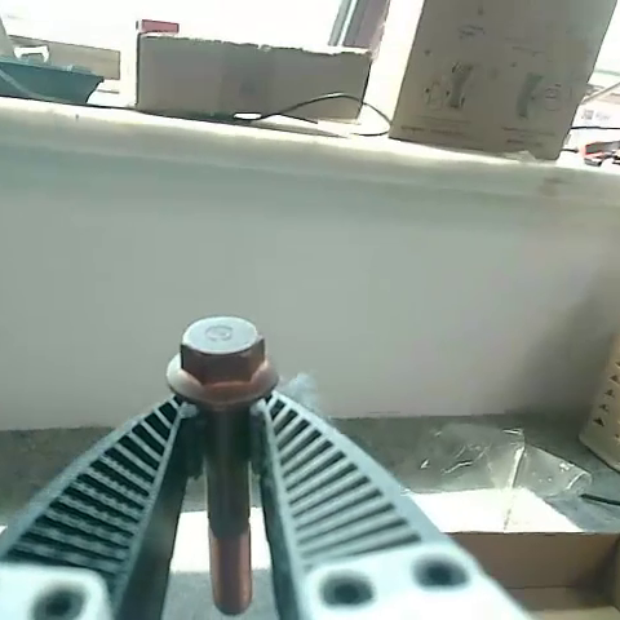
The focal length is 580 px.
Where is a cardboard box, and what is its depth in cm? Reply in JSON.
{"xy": [190, 76], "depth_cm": 44.4}
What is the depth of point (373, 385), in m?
0.585
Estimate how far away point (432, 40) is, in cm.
48.7
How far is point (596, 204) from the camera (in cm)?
55.9
